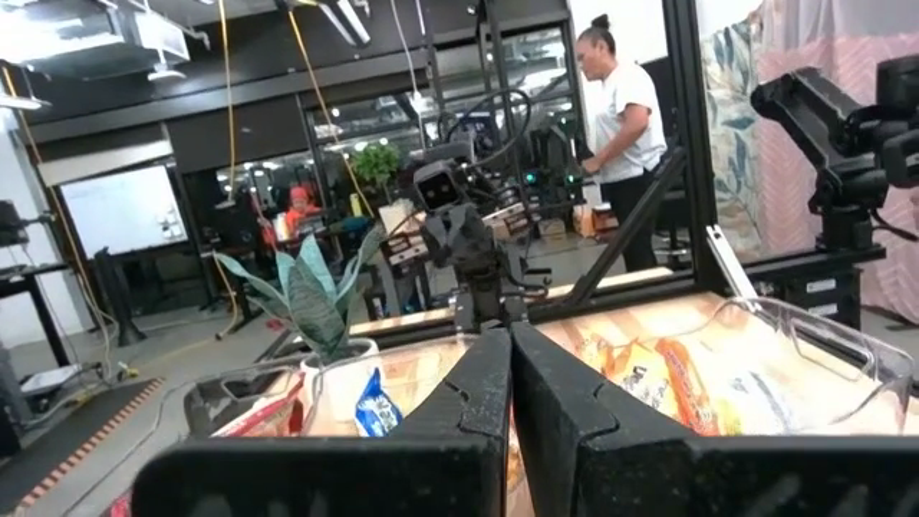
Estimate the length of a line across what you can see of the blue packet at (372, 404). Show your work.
Real span ~ 2.4 cm
Edge pixels: (355, 414), (388, 397)
Span in the image = sqrt((388 - 355)**2 + (414 - 397)**2) = 37 px
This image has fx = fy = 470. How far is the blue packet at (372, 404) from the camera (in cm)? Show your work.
Depth = focal length * real span / span in the image = 470 * 2.4 / 37 = 30.5 cm
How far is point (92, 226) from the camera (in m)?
4.669
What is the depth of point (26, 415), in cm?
300.1
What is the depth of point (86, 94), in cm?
457.3
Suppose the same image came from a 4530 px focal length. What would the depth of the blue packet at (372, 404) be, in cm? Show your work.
Depth = focal length * real span / span in the image = 4530 * 2.4 / 37 = 293.8 cm
